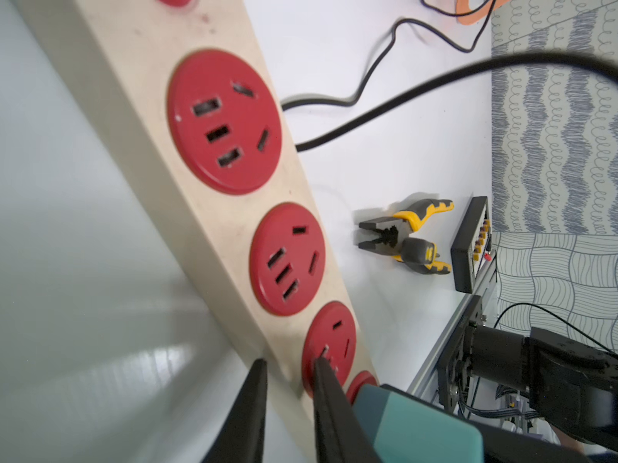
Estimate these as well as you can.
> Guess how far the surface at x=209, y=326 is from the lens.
10.1 centimeters
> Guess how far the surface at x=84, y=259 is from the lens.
7.0 centimeters
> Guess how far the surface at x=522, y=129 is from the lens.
54.1 centimeters
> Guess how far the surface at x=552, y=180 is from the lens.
53.0 centimeters
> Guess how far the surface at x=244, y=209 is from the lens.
7.3 centimeters
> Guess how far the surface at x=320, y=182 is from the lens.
14.8 centimeters
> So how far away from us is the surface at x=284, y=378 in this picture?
9.0 centimeters
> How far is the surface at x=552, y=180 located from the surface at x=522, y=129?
10.7 centimeters
